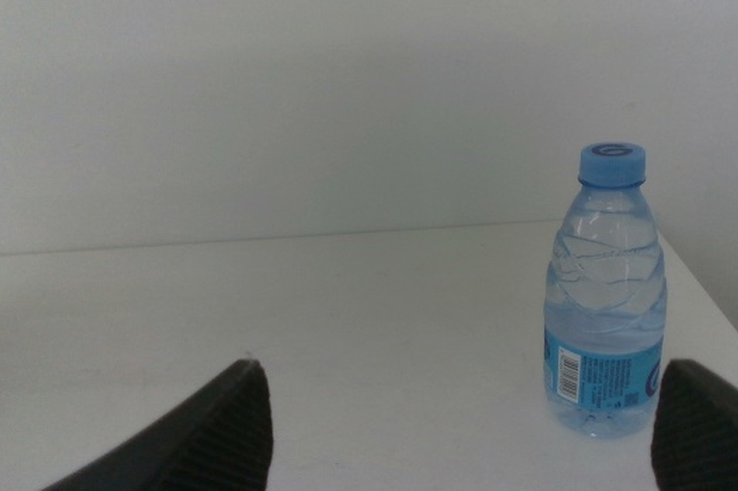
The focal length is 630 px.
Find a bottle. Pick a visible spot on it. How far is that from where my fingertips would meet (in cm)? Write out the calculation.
Where the fingertips would meet: pixel (464, 406), depth ≈ 11.9 cm
Bottle: pixel (605, 293), depth ≈ 33.4 cm
Forward = object depth - fingertip depth = 33.4 - 11.9 = 21.5 cm
Right of the fingertips ≈ 8.6 cm
Down from the fingertips ≈ -0.2 cm
Total distance = √(forward² + right² + down²) = √(21.5² + 8.6² + (-0.2)²) = 23.2 cm
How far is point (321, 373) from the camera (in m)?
0.430
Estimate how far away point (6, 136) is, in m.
0.603
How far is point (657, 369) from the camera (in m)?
0.354
